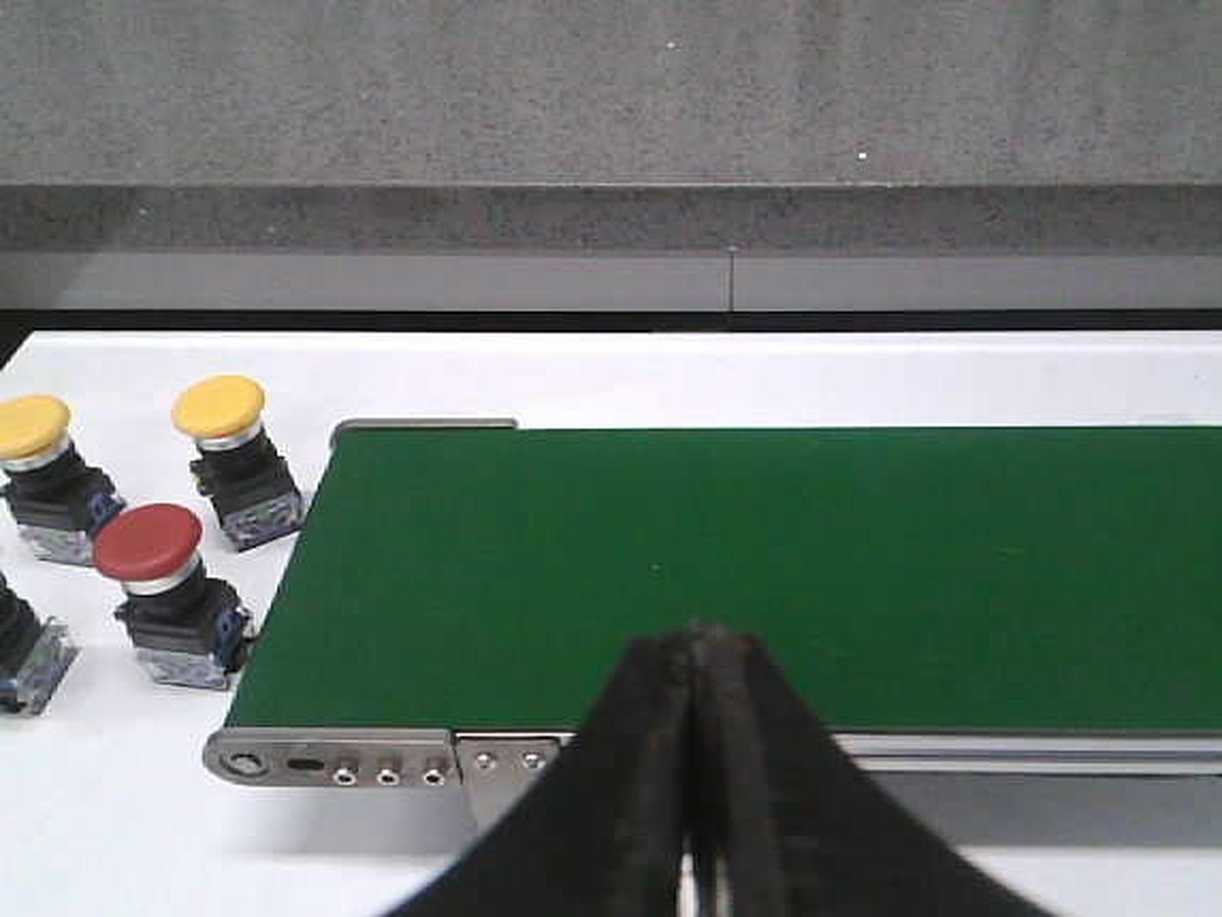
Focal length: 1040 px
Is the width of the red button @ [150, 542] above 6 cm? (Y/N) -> N
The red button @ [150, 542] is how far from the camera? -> About 39.1 cm
